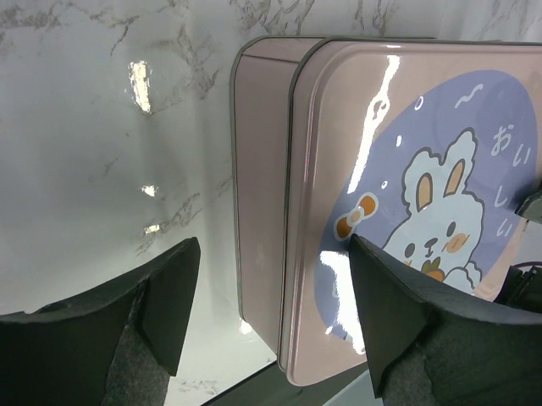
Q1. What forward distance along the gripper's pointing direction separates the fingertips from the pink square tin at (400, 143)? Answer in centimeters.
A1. about 2.5 cm

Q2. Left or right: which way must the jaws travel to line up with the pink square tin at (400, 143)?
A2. right

